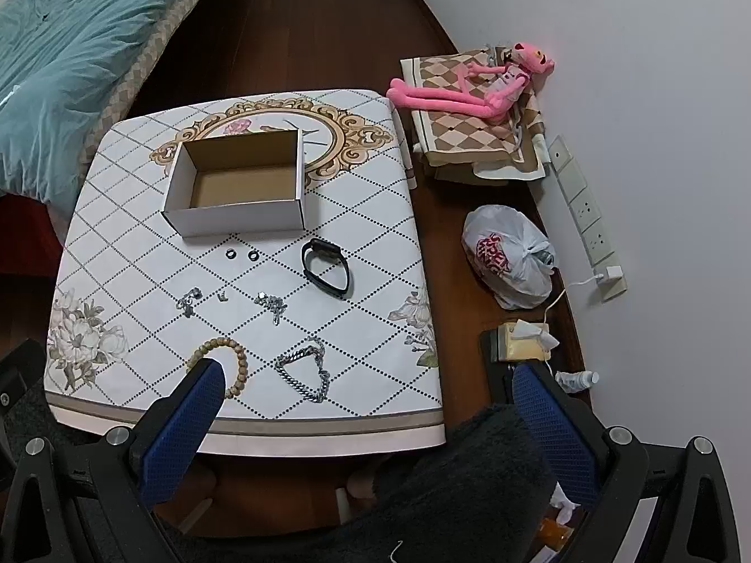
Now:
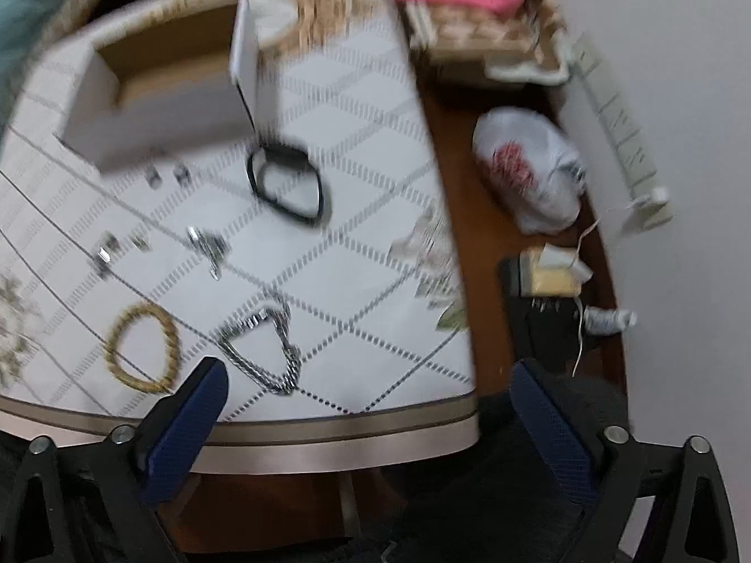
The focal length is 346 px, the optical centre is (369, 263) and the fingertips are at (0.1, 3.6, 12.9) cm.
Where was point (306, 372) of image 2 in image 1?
[333, 388]
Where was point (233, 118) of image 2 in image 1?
[291, 219]
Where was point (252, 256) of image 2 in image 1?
[300, 313]
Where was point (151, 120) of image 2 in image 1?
[232, 214]
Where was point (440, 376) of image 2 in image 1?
[418, 395]
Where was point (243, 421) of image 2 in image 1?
[287, 419]
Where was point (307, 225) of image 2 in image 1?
[337, 295]
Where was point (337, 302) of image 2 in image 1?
[355, 345]
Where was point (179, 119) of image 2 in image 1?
[254, 217]
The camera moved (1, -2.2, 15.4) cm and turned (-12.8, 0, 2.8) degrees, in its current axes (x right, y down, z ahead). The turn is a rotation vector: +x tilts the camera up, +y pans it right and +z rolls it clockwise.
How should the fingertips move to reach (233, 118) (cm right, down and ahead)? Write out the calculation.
Match in image 1: (291, 219)
Lens distortion: too large to triangulate
Estimated depth ≈ 25.4 cm
Right of the camera ≈ -11.3 cm
Down from the camera ≈ -12.1 cm
Offset = (right, down, depth) − fingertips = (-11.3, -12.1, 25.4) − (0.1, 3.6, 12.9) = (-11.4, -15.7, 12.5) cm
Between the fingers? no
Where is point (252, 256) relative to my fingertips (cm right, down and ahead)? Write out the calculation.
Match in image 1: (300, 313)
Lens distortion: too large to triangulate
Estimated depth ≈ 25.3 cm
Right of the camera ≈ -8.9 cm
Down from the camera ≈ -0.5 cm
Offset = (right, down, depth) − fingertips = (-8.9, -0.5, 25.3) − (0.1, 3.6, 12.9) = (-9.0, -4.1, 12.4) cm
Between the fingers? no
